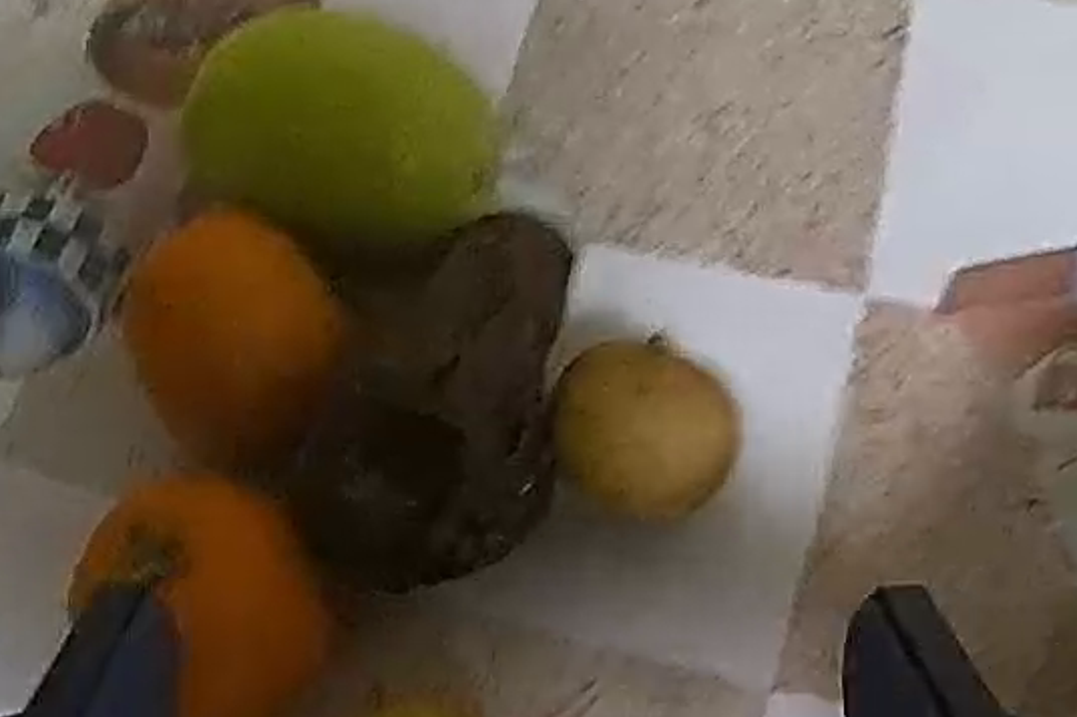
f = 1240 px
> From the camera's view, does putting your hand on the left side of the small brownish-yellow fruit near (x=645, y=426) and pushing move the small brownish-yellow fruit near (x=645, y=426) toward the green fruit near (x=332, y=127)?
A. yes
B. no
B.
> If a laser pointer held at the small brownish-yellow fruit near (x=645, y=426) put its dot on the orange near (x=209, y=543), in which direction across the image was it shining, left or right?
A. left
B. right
A.
